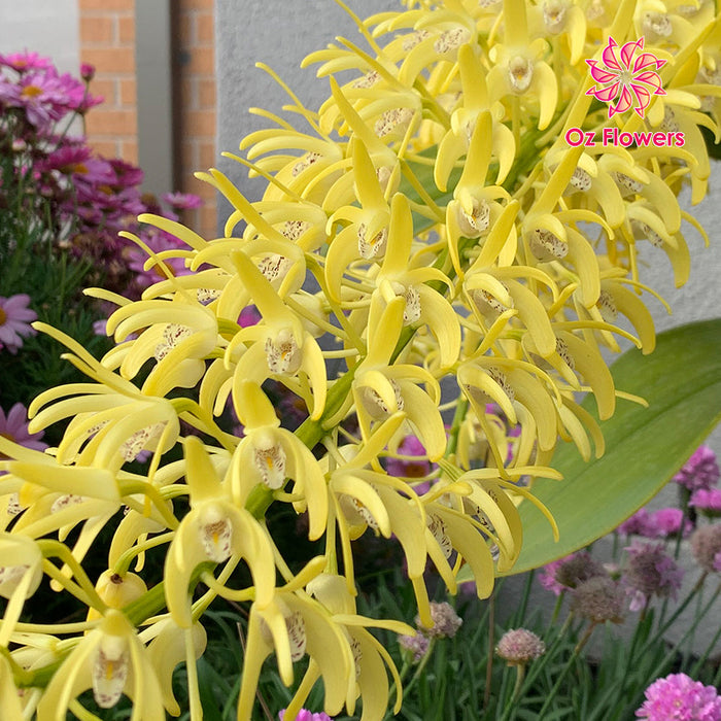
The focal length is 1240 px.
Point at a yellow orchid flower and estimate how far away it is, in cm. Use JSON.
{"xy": [213, 538], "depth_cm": 26.8}
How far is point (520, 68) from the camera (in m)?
0.32
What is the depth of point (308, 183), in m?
0.33
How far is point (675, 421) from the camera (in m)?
0.36
